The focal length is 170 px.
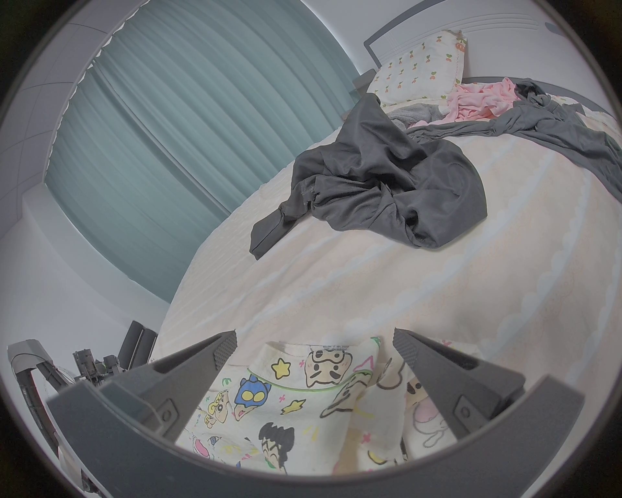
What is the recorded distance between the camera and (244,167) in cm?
125.8

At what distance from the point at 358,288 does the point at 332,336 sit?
0.059 metres

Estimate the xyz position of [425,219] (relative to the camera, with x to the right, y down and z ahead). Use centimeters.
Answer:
(11.3, -2.9, 14.3)

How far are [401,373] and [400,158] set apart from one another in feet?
0.778

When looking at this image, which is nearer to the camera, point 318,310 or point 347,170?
point 318,310

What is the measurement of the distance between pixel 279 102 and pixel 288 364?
1.569 meters

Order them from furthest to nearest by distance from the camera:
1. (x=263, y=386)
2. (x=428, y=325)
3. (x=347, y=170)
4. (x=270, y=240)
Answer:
(x=270, y=240) > (x=347, y=170) > (x=263, y=386) > (x=428, y=325)

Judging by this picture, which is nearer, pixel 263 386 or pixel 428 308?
pixel 428 308

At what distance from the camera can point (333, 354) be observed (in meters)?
0.140

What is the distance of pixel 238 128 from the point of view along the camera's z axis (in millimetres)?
1083

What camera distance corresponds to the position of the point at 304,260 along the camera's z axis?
26.8cm

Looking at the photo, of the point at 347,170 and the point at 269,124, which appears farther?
the point at 269,124

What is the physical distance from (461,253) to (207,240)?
1413 millimetres

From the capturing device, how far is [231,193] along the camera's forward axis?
1.349 m

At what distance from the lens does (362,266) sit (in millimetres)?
195

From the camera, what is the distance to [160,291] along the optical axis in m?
1.714

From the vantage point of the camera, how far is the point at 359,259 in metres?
0.205

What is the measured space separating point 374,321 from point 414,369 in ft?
0.265

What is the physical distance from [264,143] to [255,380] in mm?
1482

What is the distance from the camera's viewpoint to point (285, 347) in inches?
7.17

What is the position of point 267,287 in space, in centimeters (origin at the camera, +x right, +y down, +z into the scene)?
(-7.6, 6.6, 28.9)

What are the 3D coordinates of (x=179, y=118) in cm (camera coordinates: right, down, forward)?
(-104.5, -104.4, 89.2)

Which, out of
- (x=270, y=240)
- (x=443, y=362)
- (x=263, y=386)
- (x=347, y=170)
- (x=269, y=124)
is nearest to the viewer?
(x=443, y=362)
